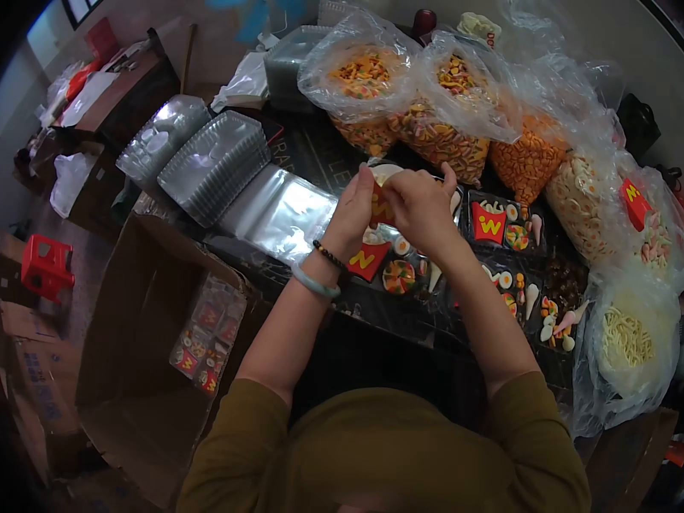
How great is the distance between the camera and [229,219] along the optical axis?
0.478 metres

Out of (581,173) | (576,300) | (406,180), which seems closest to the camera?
(406,180)

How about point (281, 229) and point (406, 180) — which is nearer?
point (406, 180)

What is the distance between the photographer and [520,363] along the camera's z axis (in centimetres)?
25.8

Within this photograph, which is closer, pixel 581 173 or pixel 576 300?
pixel 581 173

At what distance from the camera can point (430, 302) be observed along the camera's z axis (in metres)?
0.425

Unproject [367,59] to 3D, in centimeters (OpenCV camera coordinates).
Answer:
(4.5, -41.6, 43.8)

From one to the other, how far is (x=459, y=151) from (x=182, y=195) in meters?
0.521

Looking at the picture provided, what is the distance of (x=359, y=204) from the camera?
1.024ft

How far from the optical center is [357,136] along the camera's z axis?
0.486 meters

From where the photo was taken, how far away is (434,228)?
0.902 feet

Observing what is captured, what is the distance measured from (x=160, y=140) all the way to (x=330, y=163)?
35.6 centimetres

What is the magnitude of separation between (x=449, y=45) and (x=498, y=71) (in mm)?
103

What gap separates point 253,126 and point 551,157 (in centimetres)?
59.5

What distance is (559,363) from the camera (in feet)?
1.192

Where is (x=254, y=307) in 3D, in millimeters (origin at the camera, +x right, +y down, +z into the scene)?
(-153, 88, 434)

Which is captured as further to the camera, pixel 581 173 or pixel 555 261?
pixel 555 261

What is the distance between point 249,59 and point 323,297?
2.093 feet

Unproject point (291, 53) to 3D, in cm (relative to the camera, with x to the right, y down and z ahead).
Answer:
(-12.4, -46.4, 45.9)

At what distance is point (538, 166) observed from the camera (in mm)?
398

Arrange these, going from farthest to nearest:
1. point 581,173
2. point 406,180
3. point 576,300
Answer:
point 576,300 > point 581,173 > point 406,180

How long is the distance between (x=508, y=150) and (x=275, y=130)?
51.7 cm

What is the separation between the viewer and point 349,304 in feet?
1.435
